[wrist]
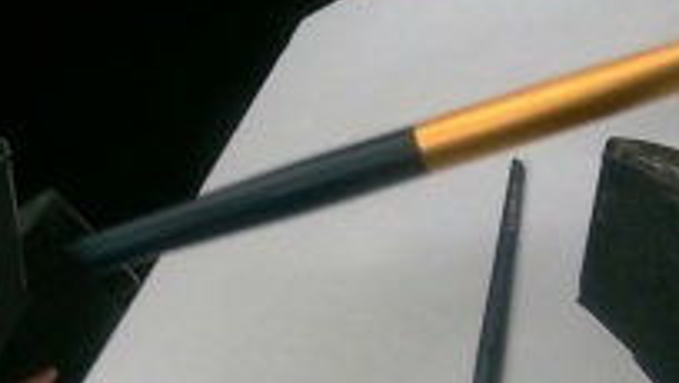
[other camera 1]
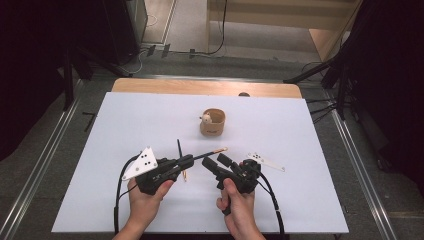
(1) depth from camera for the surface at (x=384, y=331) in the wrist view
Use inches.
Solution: 11.7 in
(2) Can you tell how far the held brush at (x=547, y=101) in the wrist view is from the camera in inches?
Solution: 3.8 in
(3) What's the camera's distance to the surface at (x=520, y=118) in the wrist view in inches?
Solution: 3.9 in
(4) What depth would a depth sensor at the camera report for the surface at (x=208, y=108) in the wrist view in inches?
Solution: 52.0 in
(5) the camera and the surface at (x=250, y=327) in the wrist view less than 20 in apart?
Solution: yep
